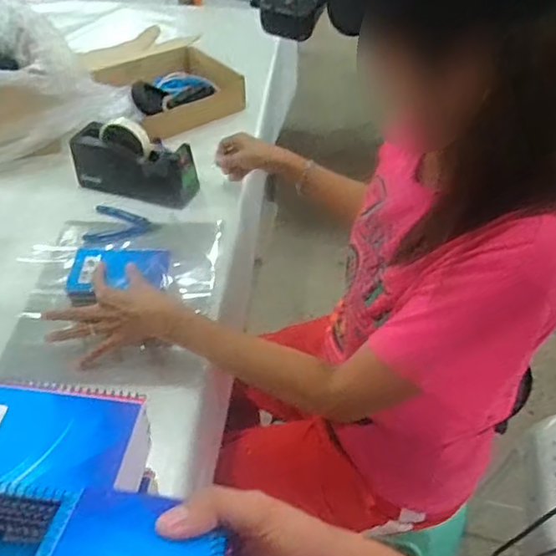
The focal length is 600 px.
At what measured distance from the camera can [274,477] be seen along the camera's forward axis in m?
0.881

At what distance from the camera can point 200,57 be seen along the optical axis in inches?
54.45

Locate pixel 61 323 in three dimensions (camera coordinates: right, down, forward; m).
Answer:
(-0.283, 0.059, 0.793)

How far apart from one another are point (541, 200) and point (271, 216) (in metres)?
1.512

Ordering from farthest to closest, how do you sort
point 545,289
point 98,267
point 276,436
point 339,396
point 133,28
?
point 133,28 → point 276,436 → point 98,267 → point 339,396 → point 545,289

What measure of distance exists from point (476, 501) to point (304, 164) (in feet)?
3.423

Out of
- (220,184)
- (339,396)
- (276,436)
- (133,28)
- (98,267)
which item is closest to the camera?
(339,396)

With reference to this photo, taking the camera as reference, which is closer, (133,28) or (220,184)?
(220,184)

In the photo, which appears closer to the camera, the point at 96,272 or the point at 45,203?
the point at 96,272

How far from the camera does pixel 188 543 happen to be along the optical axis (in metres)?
0.310

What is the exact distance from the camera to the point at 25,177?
1.135 metres

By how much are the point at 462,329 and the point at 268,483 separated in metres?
0.448

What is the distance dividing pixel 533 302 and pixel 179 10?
1.682 m

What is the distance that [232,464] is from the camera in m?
0.913

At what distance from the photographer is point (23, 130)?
1089 millimetres

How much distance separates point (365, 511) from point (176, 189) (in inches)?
23.09

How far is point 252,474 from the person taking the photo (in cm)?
89.5

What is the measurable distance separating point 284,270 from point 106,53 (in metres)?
0.874

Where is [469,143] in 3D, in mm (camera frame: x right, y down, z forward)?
(169, -119, 533)

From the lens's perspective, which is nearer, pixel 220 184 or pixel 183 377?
pixel 183 377

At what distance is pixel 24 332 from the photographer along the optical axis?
0.807m

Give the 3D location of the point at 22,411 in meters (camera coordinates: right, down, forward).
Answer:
(-0.190, 0.099, 0.449)

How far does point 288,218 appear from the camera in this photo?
6.390 ft
